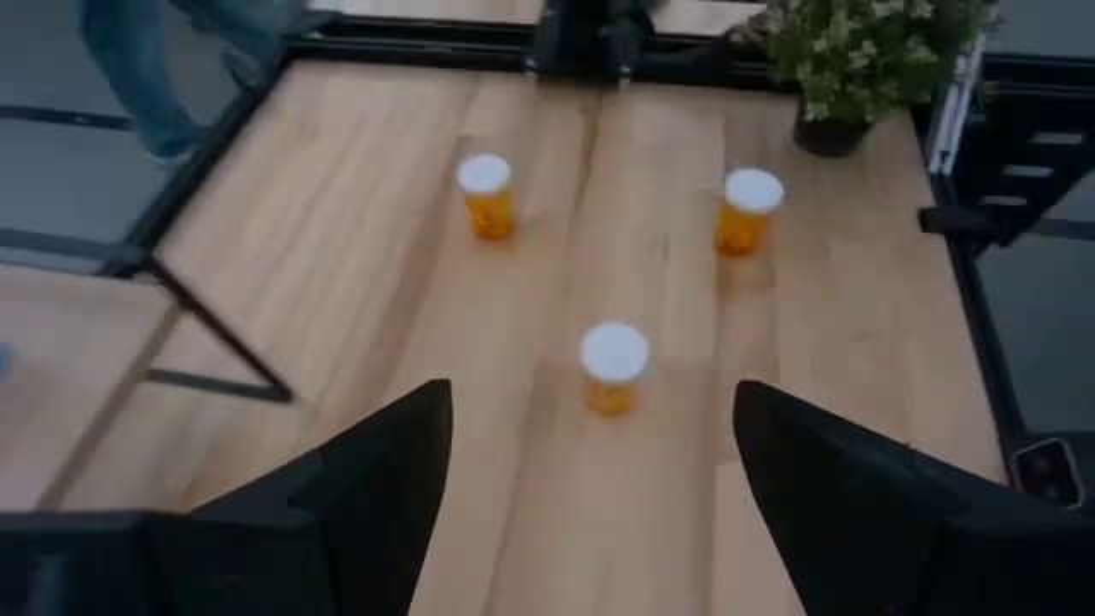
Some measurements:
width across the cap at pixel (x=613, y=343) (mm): 44
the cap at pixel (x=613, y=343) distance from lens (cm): 37.4
